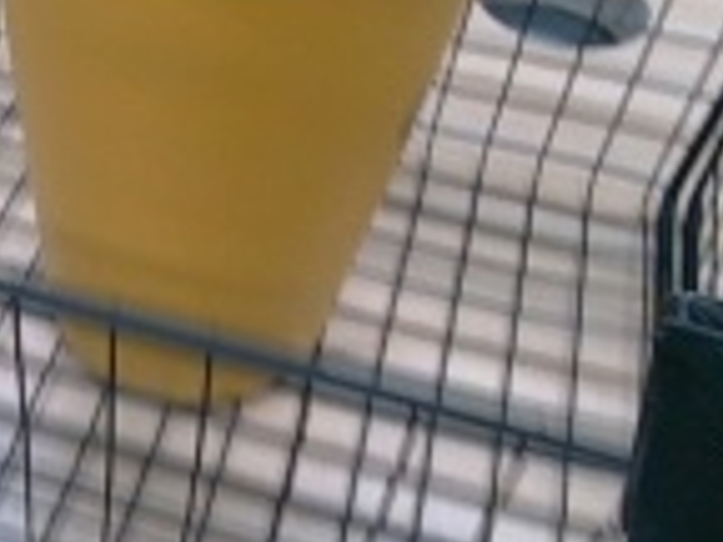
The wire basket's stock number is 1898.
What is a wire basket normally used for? Holding or carrying things.
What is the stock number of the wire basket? The wire basket's stock number is 1898.
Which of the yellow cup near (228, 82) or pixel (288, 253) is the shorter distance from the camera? yellow cup near (228, 82)
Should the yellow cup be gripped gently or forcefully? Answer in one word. Gently
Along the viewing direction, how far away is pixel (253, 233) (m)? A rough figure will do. 0.18
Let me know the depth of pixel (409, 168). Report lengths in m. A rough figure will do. 0.28
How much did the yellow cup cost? Can't tell from the photo.
